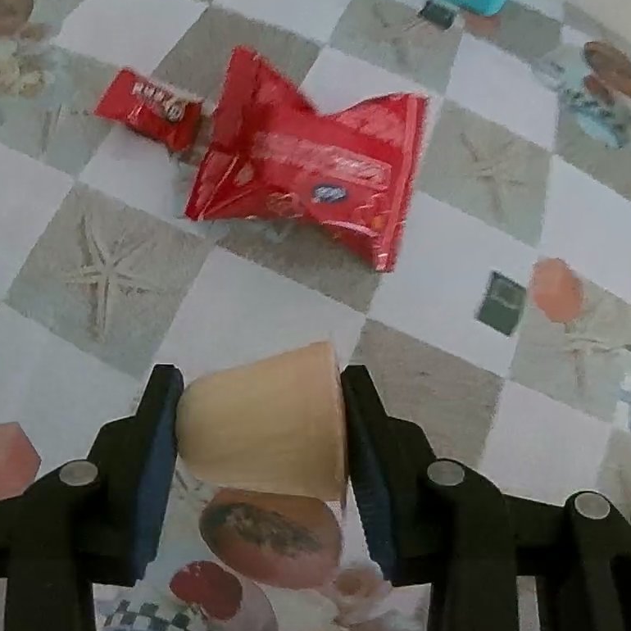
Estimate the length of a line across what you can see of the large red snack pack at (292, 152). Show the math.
Physical span ~ 8.1 cm
Endpoints: (212, 130), (412, 186)
Span in the image = sqrt((412 - 212)**2 + (186 - 130)**2) = 208 px
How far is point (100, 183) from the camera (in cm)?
20.2
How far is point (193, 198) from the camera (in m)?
0.180
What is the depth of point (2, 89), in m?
0.218
